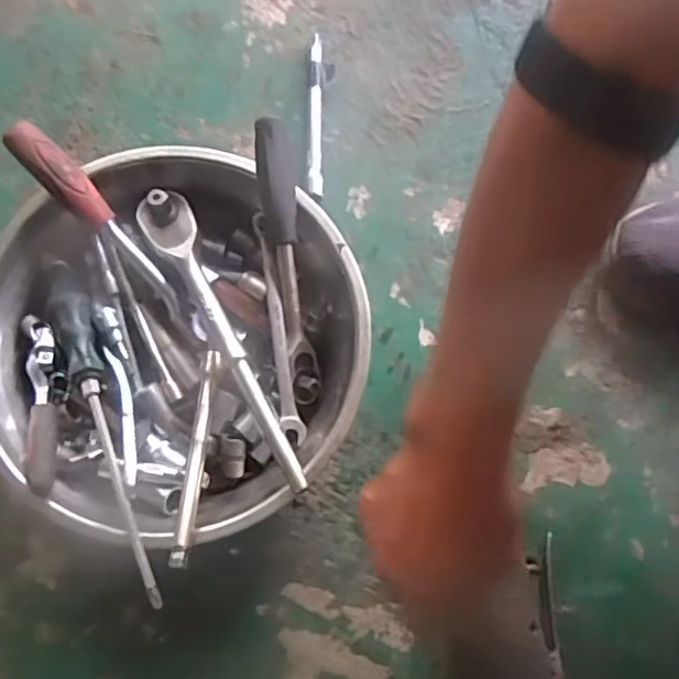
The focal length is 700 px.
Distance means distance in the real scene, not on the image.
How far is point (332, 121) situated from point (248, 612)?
39.8 cm

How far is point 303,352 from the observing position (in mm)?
495

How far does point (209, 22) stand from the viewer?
2.045ft

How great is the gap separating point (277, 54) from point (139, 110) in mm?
131

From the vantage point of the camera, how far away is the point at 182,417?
48.3cm

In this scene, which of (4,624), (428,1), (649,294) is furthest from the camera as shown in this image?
(428,1)

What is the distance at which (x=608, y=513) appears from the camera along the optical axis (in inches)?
20.69

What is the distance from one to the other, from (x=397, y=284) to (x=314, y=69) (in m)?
0.197

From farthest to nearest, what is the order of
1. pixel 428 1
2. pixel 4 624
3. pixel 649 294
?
1. pixel 428 1
2. pixel 649 294
3. pixel 4 624

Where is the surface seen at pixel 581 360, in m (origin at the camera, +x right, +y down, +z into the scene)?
(0.184, 0.018, 0.560)

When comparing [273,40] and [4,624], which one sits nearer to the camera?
[4,624]

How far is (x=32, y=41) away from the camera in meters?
0.590

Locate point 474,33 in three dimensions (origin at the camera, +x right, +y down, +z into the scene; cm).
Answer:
(11.3, -26.0, 63.3)

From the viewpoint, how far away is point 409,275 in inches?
22.36

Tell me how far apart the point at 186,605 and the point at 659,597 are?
33.8 cm

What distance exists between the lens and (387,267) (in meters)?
0.570

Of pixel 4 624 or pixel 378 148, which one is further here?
pixel 378 148

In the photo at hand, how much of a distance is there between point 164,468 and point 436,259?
0.881 feet

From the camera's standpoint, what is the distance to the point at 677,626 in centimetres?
51.0

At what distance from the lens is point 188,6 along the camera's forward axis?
0.623 meters

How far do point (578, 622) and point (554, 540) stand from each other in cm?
5.8

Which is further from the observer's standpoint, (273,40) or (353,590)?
(273,40)

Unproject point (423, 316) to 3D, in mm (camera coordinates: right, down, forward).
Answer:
(64, -17, 558)
